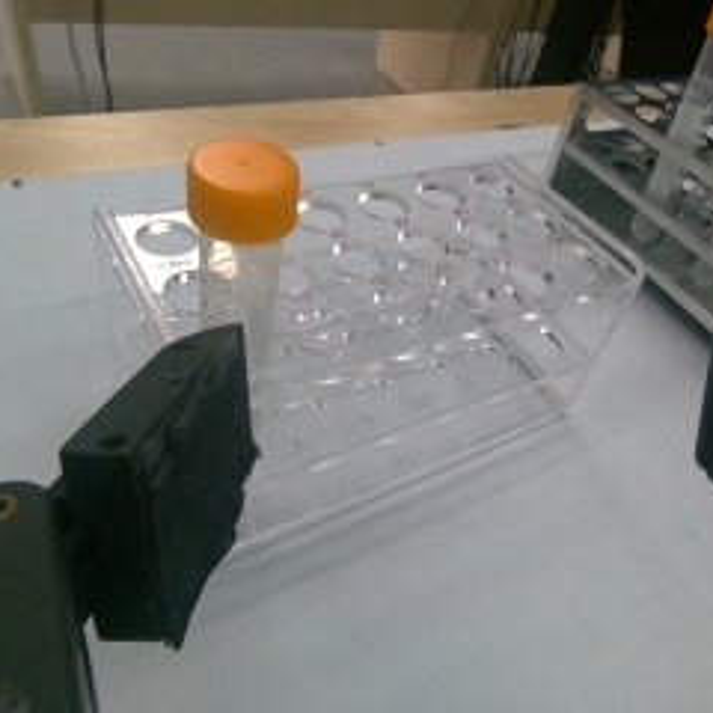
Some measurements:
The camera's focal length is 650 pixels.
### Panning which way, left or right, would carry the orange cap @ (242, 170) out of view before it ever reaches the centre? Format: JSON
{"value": "right"}

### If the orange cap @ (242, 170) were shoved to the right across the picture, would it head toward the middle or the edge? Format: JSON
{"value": "the middle"}

